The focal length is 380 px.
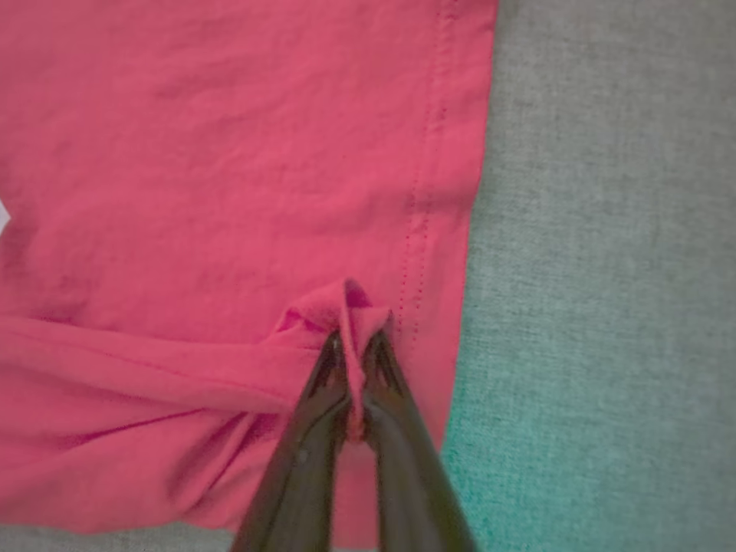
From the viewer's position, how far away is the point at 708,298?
0.434ft

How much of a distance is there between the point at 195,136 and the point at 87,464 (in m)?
0.11

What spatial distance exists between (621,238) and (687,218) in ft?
0.09

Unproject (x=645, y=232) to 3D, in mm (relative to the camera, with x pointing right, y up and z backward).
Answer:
(97, 15, -136)

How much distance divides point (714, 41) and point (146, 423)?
25.7cm

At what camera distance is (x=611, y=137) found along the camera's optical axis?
5.61 inches

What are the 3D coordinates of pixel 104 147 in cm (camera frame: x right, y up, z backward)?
(-9.1, 4.5, -12.6)

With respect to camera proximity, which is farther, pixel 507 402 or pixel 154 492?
pixel 507 402

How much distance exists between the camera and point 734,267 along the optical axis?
0.441 feet

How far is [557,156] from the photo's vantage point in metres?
0.14

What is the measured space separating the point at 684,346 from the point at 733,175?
68 millimetres

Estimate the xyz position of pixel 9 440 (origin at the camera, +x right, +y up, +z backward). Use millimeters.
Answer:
(-113, -52, -110)

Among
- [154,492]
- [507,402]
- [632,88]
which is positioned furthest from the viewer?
[632,88]

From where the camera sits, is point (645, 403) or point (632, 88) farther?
point (632, 88)

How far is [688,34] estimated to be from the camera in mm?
154

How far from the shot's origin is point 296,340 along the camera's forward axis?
0.365ft

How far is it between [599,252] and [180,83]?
6.18 inches

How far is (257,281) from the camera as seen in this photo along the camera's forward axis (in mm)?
119

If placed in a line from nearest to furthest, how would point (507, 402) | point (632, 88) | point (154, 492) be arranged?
point (154, 492) → point (507, 402) → point (632, 88)

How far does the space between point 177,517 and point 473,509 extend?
0.293ft

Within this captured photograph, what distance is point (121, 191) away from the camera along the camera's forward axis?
0.403ft

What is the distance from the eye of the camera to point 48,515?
0.10 meters

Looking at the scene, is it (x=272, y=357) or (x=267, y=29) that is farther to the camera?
(x=267, y=29)
